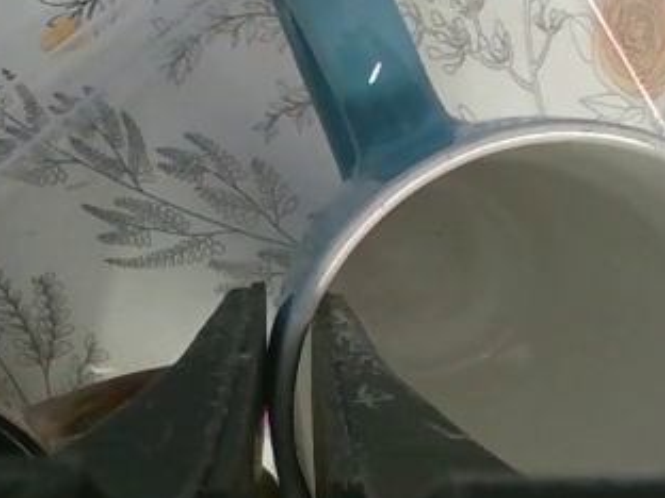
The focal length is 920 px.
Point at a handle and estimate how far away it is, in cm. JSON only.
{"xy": [352, 62], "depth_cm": 13.8}
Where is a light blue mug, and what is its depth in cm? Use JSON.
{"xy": [587, 296], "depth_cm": 17.2}
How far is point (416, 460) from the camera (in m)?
0.080
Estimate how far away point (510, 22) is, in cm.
25.7
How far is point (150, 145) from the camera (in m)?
0.217
